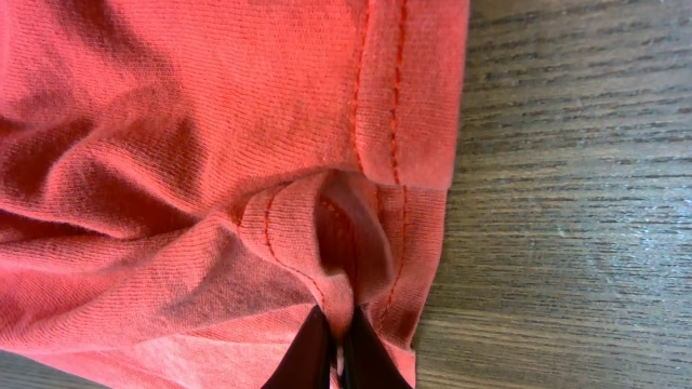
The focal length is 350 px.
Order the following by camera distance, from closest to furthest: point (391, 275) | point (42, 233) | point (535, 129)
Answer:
point (535, 129)
point (391, 275)
point (42, 233)

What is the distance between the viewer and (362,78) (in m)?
0.065

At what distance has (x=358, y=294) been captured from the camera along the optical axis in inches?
3.38

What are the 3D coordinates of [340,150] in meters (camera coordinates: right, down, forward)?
(-0.001, -0.009, 0.073)

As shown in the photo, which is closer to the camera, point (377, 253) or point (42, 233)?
point (377, 253)

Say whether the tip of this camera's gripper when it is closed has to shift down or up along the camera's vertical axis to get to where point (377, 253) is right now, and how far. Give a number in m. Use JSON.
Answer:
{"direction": "up", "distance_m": 0.021}

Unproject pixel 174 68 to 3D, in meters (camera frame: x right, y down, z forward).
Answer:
(-0.037, -0.027, 0.076)

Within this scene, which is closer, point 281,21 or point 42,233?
point 281,21

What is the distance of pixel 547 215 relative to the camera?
7.3 cm

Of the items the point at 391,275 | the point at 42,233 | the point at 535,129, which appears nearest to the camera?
the point at 535,129

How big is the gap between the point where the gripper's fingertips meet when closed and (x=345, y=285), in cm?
1.9

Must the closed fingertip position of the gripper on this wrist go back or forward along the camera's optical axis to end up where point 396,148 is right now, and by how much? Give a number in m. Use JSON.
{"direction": "back", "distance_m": 0.025}

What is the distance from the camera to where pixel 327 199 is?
7.7cm

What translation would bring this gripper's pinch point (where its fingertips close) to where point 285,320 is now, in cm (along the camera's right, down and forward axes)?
(-1.6, 0.2, 0.8)

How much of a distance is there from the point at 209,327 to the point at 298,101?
0.082 meters

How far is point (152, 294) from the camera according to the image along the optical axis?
0.325 feet

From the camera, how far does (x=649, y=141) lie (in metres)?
0.062

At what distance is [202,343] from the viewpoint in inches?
4.71

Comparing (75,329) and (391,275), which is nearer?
(391,275)

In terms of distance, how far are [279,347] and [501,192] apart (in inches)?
3.25

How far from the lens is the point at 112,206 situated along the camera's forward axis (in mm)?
94

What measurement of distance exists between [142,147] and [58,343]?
0.093m

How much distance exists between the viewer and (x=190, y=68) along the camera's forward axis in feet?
0.247

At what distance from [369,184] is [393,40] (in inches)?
1.19

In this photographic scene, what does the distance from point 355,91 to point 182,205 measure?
53mm

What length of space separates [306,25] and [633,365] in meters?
0.108

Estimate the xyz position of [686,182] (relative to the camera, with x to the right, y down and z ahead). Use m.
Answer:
(0.062, -0.002, 0.063)
